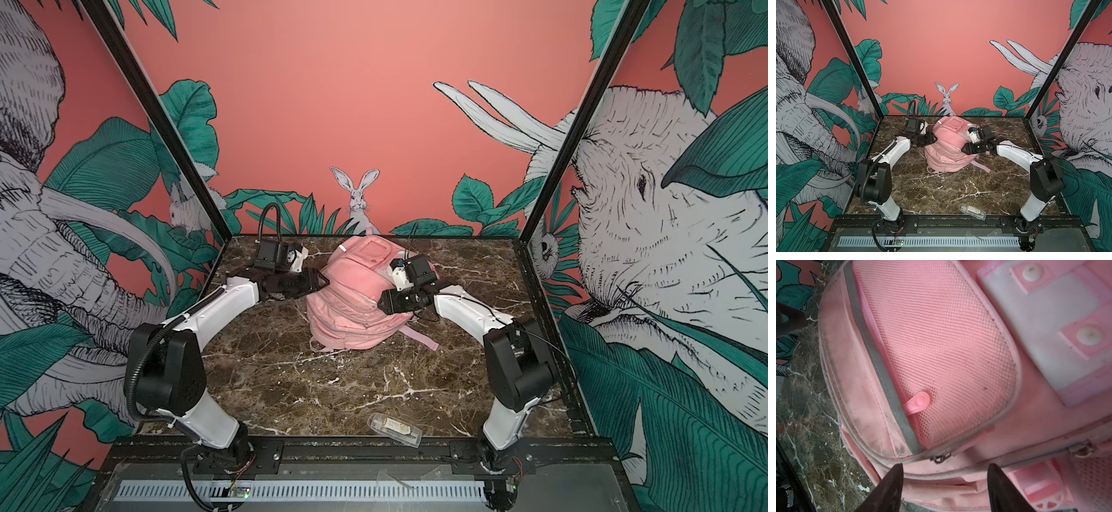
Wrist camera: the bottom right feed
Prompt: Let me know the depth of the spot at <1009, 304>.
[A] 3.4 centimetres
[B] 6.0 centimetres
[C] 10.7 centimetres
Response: [C]

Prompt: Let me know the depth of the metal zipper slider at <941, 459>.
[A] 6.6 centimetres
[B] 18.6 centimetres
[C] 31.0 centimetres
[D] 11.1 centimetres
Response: [D]

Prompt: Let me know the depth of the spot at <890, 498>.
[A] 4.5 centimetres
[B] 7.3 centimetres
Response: [B]

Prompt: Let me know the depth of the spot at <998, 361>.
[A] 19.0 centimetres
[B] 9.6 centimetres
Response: [B]

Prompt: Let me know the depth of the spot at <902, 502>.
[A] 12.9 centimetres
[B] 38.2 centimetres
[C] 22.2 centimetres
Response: [C]

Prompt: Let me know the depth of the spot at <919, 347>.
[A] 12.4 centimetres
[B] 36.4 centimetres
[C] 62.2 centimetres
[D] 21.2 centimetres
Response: [A]

